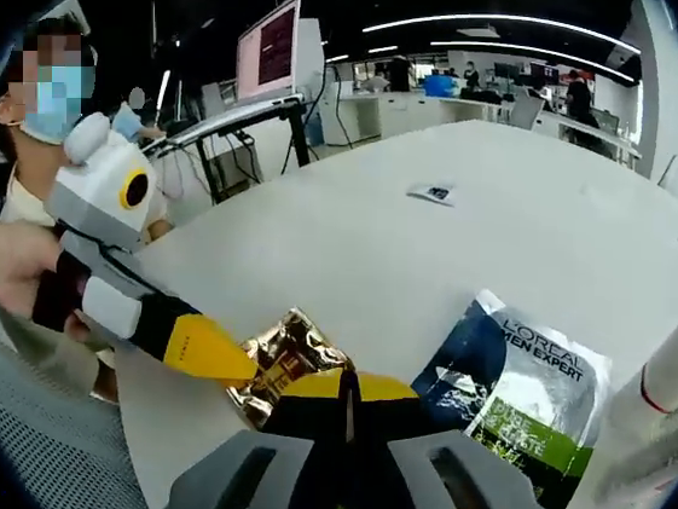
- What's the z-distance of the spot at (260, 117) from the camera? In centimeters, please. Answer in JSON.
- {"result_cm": 44.6}
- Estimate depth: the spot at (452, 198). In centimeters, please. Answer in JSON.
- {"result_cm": 27.5}
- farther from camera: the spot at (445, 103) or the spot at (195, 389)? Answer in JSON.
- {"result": "spot at (445, 103)"}
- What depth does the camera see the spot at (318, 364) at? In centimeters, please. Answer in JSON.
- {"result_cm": 12.8}
